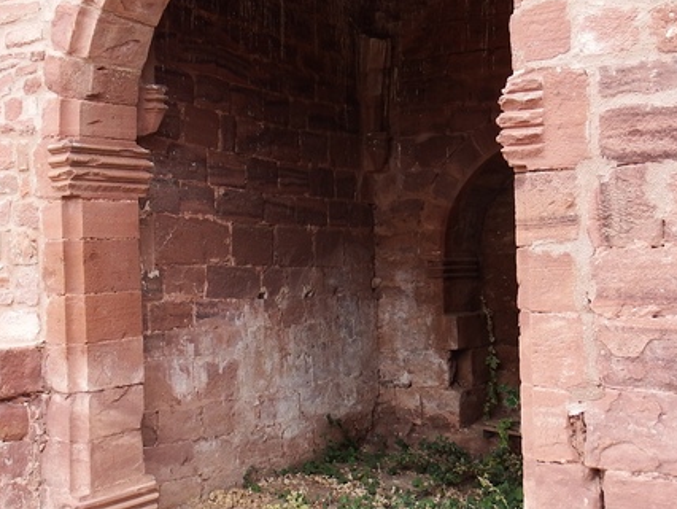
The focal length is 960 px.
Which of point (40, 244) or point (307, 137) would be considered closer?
point (40, 244)

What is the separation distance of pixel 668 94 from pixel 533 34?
478 mm

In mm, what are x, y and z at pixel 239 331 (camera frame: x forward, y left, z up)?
(5866, 612, -473)

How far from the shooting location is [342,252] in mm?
7099

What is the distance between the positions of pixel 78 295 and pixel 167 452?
1268mm

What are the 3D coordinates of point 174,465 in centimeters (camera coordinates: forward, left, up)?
(533, 92, -118)

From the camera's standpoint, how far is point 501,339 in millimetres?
7733

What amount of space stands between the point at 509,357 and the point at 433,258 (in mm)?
1071

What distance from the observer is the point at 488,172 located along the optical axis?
738cm

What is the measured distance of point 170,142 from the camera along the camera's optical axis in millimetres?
5371

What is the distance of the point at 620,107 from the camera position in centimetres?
308

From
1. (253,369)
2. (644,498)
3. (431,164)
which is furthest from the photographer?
(431,164)

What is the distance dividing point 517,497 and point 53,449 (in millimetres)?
2546

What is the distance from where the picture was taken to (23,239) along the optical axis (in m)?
4.52

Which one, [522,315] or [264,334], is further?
[264,334]

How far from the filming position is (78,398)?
14.6 ft

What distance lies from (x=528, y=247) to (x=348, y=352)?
3998mm

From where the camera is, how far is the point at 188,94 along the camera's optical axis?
18.1ft

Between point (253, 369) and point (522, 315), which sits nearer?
point (522, 315)

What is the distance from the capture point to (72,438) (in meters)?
4.46

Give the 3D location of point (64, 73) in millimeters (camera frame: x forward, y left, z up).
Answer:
(4441, 1303, 860)

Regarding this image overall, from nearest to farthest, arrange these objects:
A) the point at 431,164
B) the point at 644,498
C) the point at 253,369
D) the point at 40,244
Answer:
the point at 644,498
the point at 40,244
the point at 253,369
the point at 431,164

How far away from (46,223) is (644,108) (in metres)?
2.73
